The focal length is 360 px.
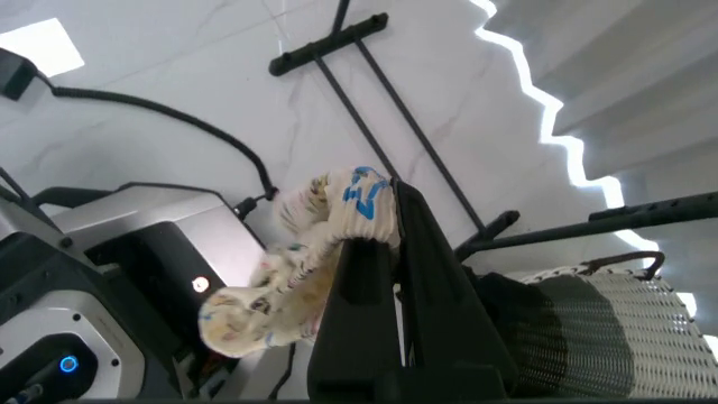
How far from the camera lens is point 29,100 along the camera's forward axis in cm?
84.7

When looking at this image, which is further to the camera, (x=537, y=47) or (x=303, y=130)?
(x=537, y=47)

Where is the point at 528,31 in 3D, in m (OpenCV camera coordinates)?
(0.603, -0.590, 1.241)

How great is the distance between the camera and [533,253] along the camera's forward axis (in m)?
1.112

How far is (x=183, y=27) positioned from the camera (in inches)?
38.64

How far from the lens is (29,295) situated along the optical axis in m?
0.363

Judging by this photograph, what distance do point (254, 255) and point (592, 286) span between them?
70.1 centimetres

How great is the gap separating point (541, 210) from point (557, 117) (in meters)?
0.338

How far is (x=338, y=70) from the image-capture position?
107.5 cm

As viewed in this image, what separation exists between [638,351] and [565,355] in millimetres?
168

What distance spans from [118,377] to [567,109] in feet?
4.559

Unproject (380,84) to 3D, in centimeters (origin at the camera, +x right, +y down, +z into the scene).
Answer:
(7.8, -35.5, 109.7)

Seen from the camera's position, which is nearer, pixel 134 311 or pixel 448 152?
pixel 134 311

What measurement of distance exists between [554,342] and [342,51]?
3.255ft

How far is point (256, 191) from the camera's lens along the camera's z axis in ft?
3.144

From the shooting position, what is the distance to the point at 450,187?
108.4cm

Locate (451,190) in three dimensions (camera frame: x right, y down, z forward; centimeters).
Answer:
(28.8, -3.5, 108.4)

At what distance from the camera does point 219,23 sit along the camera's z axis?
1.012m

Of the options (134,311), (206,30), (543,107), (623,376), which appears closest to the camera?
(134,311)

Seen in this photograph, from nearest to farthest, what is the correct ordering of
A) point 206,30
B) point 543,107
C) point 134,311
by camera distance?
point 134,311 → point 206,30 → point 543,107

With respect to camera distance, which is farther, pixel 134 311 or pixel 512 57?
pixel 512 57

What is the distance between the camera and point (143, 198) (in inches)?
25.14

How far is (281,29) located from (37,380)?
98.3 centimetres
